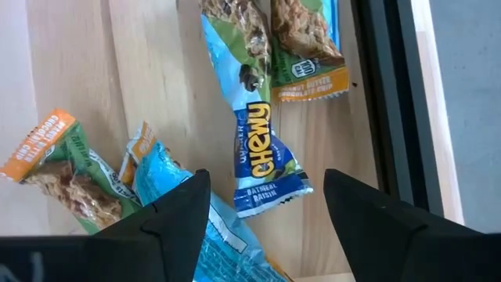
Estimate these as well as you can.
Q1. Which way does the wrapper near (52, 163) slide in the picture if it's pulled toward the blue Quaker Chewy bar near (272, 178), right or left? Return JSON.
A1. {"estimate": "right"}

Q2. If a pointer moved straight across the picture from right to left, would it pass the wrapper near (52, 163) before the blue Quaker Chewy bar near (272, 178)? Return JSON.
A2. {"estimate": "no"}

